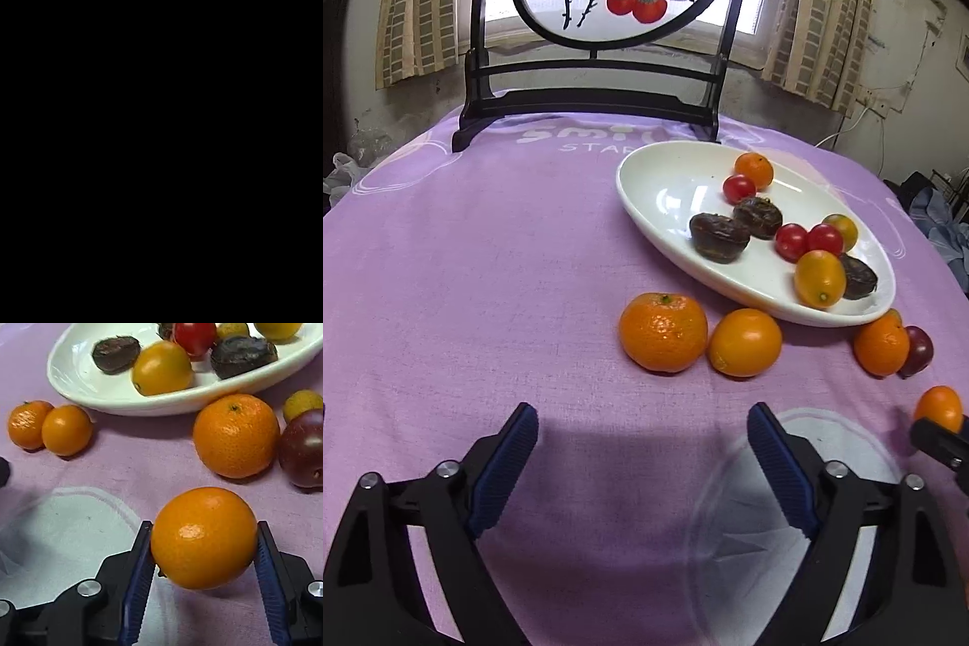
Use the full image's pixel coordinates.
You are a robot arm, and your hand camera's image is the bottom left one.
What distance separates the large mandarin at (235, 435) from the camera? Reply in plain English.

In camera coordinates, the large mandarin at (235, 435) has a depth of 14.9cm.

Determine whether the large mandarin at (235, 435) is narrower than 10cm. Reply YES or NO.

YES.

